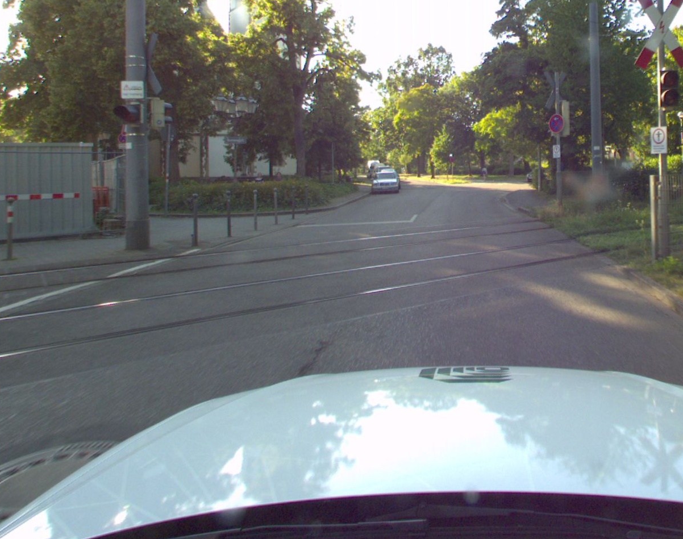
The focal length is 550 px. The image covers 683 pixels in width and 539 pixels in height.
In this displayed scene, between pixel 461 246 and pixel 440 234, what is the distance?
2080 millimetres

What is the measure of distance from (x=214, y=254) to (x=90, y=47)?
21.4m

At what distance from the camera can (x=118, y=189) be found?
17530mm

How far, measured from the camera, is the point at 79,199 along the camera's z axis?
14.4 m

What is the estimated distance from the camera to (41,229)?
14.1 m

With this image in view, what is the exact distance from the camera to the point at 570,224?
11.6 m

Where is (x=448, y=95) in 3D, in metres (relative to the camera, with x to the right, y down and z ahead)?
(14.54, -23.26, 72.05)

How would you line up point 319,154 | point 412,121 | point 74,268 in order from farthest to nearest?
point 412,121 > point 319,154 > point 74,268

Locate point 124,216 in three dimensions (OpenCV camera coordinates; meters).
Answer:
(-5.51, -1.49, 16.03)

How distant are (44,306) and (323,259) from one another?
3.83 metres

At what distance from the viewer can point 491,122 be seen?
5357 centimetres

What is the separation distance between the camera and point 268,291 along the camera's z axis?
7284 mm

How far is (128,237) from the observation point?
14.2 m

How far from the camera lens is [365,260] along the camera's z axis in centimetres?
909

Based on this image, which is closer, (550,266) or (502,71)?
(550,266)

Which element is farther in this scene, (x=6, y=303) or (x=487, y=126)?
(x=487, y=126)

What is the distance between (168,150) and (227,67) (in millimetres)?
31709

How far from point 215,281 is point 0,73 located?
43.5m

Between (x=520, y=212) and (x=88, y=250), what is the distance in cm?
1181

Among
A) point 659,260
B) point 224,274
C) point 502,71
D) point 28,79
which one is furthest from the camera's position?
point 28,79

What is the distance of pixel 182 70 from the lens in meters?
27.6

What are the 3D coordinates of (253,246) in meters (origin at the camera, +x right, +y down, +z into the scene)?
(-1.63, -0.50, 11.57)

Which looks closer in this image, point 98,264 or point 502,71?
point 98,264
